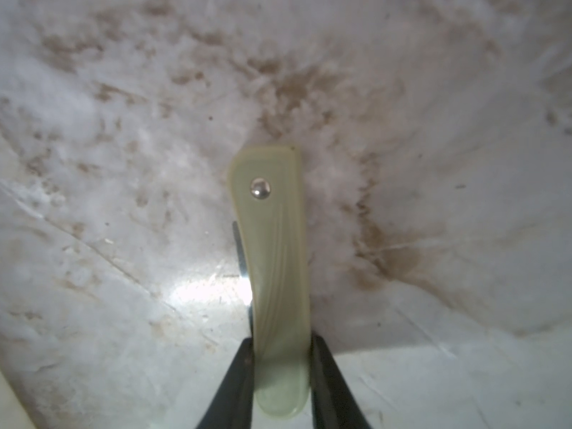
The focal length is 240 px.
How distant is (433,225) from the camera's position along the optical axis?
2.99 inches

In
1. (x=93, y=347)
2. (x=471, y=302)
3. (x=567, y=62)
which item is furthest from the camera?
(x=93, y=347)

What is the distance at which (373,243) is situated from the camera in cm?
8.0

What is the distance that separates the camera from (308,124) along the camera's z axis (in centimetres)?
7.0

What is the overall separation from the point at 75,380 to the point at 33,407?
1.59 inches

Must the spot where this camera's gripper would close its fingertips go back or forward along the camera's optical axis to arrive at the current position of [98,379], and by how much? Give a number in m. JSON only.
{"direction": "forward", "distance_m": 0.022}

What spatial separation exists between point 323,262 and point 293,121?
0.044m

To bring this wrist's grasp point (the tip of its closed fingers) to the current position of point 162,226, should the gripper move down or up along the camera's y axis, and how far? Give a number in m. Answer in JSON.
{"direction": "up", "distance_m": 0.046}

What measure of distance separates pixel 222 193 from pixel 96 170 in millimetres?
44

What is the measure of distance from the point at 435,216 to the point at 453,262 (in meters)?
0.017

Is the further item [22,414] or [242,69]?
[22,414]

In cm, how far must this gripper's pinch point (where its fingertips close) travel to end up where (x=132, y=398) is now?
8.7

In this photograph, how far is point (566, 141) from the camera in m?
0.065

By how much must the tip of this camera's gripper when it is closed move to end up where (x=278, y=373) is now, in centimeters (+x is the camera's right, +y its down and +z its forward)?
(-0.3, 0.3, -0.8)

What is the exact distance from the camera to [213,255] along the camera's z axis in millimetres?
88

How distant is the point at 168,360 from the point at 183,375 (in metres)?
0.010

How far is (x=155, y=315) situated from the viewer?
0.100m

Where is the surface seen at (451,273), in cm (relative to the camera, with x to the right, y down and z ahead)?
(5.5, 1.8, 8.1)

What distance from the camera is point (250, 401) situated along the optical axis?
81mm

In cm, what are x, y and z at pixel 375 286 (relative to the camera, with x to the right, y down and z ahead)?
(3.1, 2.4, 8.5)

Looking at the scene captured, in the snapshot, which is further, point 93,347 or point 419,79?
point 93,347

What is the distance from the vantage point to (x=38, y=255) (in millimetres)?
95

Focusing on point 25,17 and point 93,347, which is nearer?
point 25,17

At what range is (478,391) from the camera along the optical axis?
9.6cm

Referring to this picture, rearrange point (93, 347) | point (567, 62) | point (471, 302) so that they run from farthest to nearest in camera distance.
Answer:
1. point (93, 347)
2. point (471, 302)
3. point (567, 62)

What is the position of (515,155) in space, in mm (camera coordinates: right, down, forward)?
(64, -15, 67)

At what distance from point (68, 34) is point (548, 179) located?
142 millimetres
